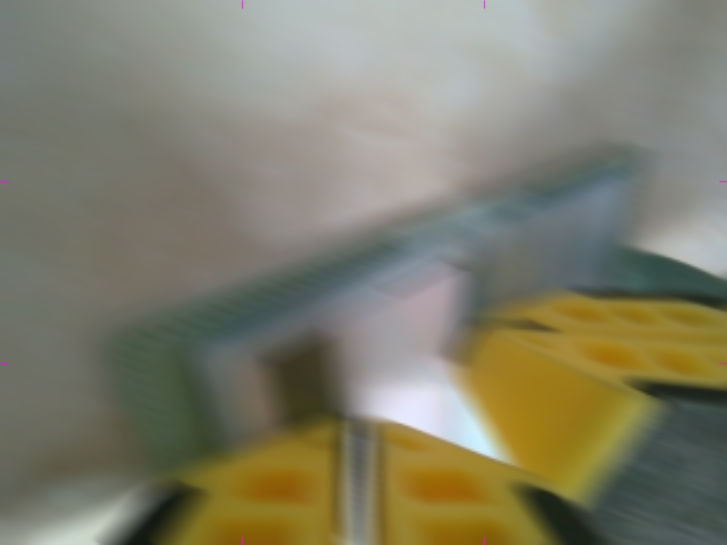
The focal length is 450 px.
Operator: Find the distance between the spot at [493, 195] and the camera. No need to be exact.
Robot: about 11 cm
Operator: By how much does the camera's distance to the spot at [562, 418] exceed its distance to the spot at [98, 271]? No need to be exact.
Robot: about 2 cm
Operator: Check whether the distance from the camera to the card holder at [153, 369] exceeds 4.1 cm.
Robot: yes
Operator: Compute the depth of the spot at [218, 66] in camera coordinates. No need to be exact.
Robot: about 6 cm
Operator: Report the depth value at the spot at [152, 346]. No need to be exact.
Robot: about 7 cm
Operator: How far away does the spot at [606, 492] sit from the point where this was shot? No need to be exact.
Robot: about 8 cm
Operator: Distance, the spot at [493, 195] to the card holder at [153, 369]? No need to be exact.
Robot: about 9 cm
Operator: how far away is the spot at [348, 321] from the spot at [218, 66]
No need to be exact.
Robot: about 5 cm
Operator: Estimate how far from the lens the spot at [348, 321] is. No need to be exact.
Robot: about 9 cm
